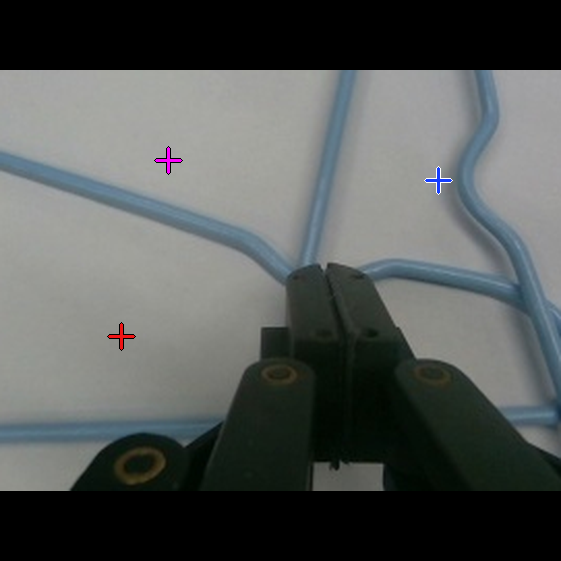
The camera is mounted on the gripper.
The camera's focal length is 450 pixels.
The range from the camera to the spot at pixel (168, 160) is 0.130 m.
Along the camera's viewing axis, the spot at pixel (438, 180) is 0.121 m out.
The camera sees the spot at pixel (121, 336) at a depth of 0.120 m.
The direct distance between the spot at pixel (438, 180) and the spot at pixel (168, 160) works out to 0.075 m.
